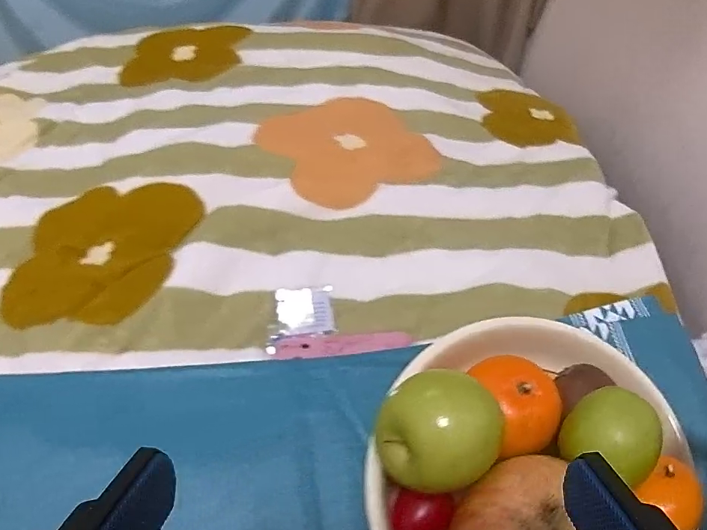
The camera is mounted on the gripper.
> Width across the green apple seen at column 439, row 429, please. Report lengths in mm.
That'd be about 53 mm.
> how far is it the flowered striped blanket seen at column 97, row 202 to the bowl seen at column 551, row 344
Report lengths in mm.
About 596 mm apart.
